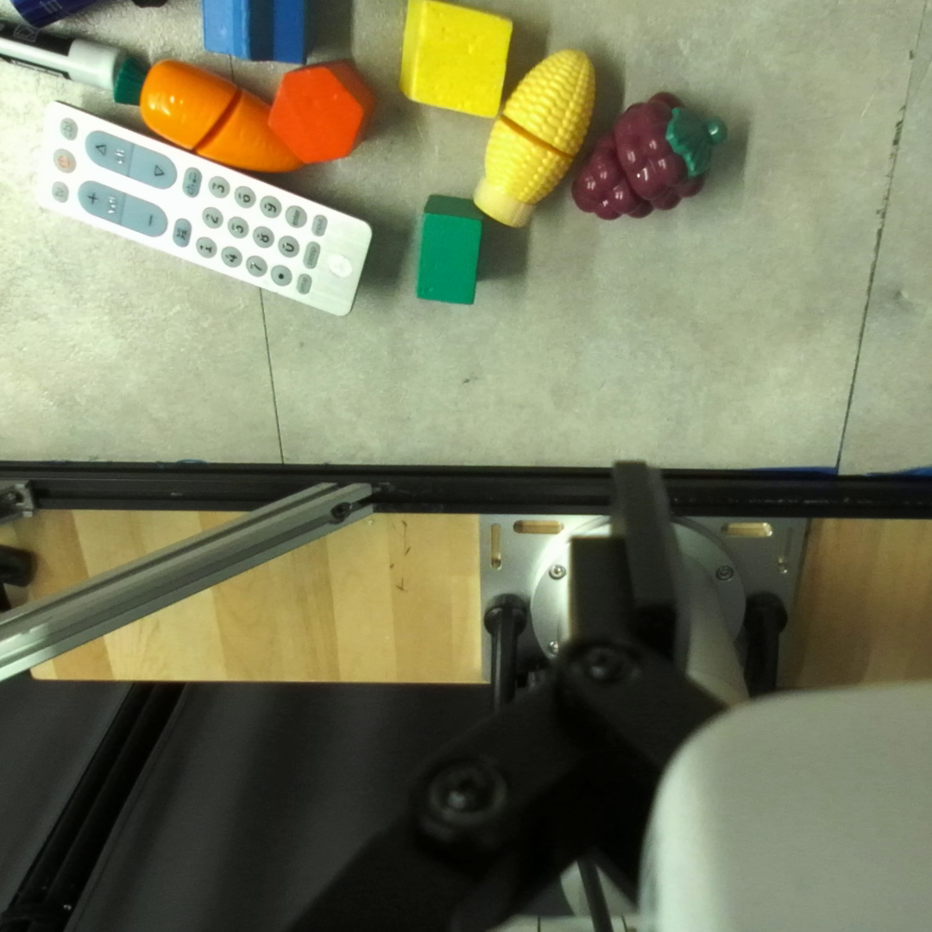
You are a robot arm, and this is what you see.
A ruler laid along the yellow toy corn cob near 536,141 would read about 0.08m.
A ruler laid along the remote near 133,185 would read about 0.15m.
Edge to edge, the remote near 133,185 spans 0.05m.
